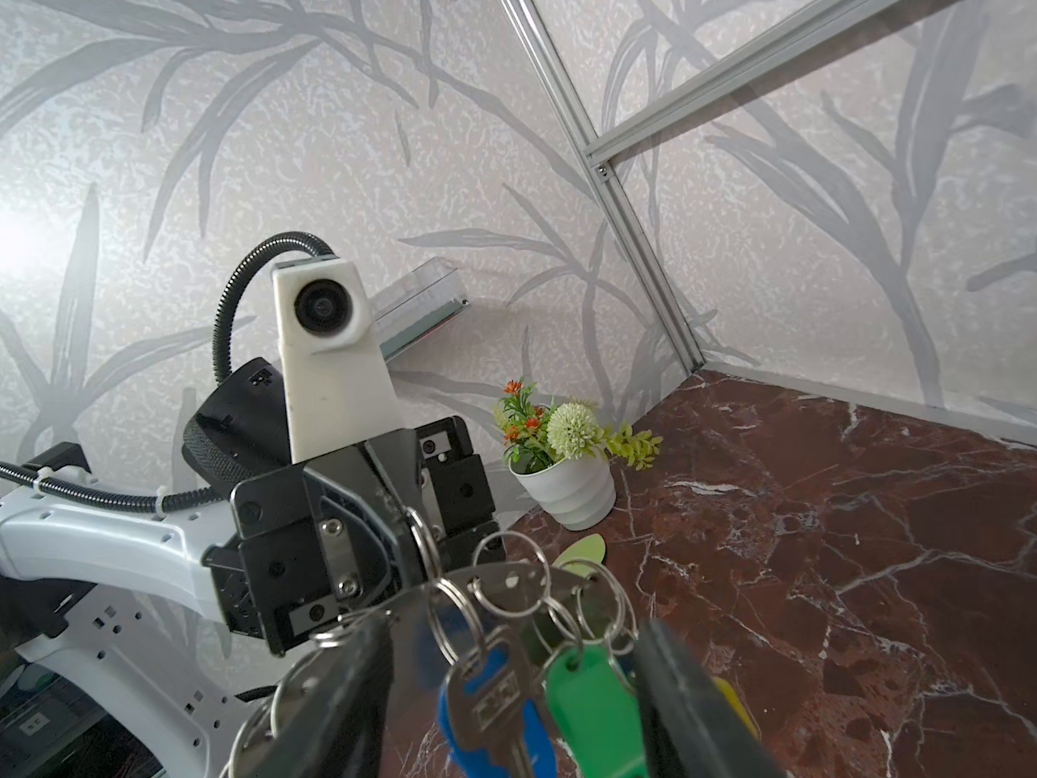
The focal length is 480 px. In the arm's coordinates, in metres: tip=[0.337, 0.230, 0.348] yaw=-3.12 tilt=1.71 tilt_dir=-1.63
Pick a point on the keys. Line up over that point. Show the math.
Keys: pixel (511, 702)
Spot straight below the gripper: (587, 764)
Error right in the picture ≈ -0.012 m
Error up in the picture ≈ 0.009 m
Picture right, in the arm's axes = (cos(yaw), sin(yaw)) = (cos(-3.12), sin(-3.12)) = (-1.000, -0.022)
Picture up, in the arm's axes = (-sin(yaw), cos(yaw)) = (0.022, -1.000)
Move = error right * picture right + error up * picture up = -0.012 * (-1.000, -0.022) + 0.009 * (0.022, -1.000) = (0.012, -0.009) m
Target = tip + move = (0.337, 0.230) + (0.012, -0.009) = (0.349, 0.221) m
Length of the move = sqrt(0.012^2 + (-0.009)^2) = 0.015 m
Lined up to begin with (within 0.02 m)? 0.015 < 0.02, so yes
